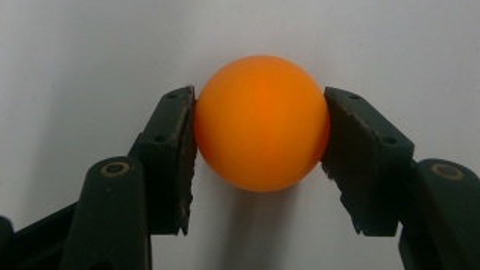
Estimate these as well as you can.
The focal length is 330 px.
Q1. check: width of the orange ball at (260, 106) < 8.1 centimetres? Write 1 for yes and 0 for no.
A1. 1

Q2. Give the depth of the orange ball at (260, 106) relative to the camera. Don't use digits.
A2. Eight centimetres.

